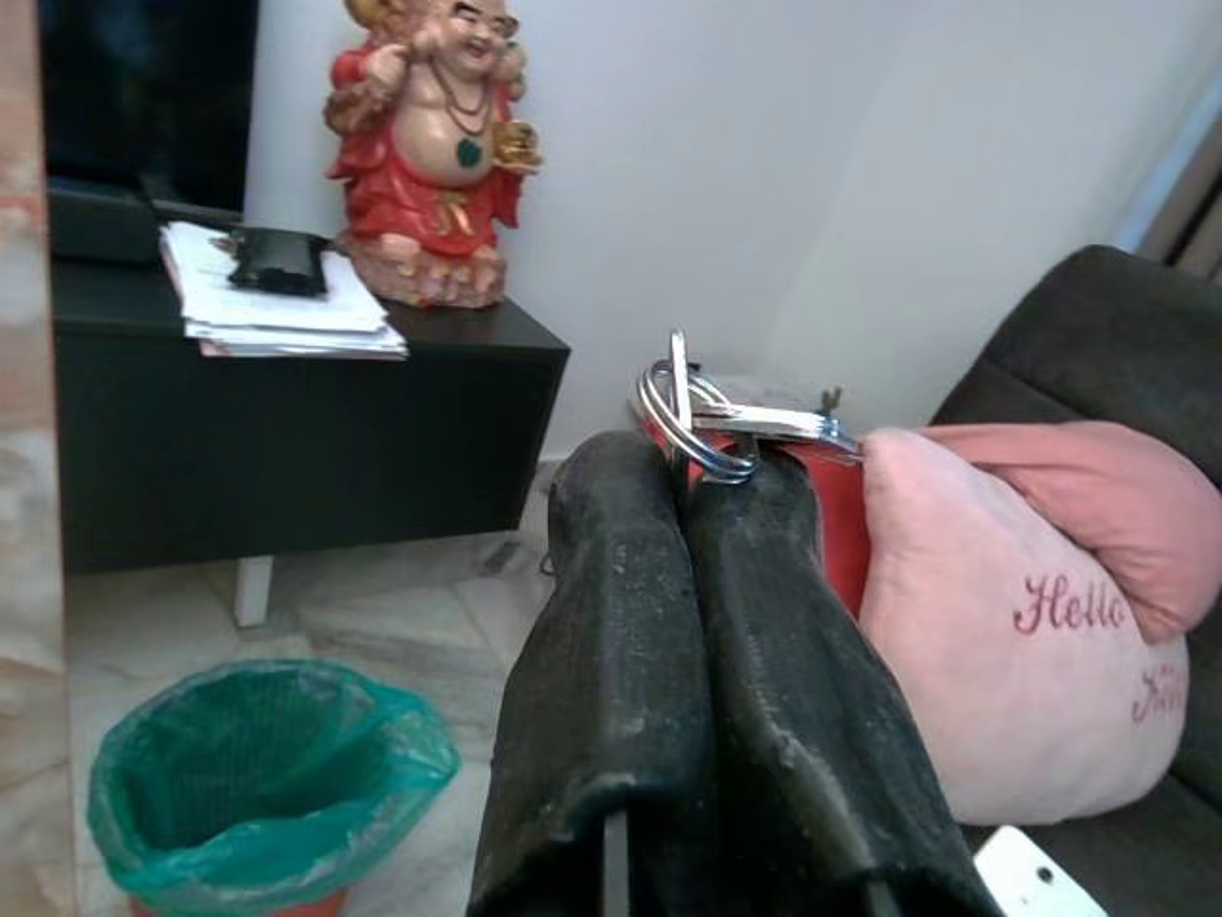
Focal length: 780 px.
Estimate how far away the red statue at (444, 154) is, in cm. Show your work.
True size ~ 29.5 cm
Endpoints: (337, 154), (537, 154)
Apparent size = 537 - 337 = 200 px
Distance = focal length * true size / apparent size = 780 * 29.5 / 200 = 115.0 cm
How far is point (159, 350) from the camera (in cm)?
84.5
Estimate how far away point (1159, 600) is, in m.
0.758
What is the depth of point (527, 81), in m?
1.345
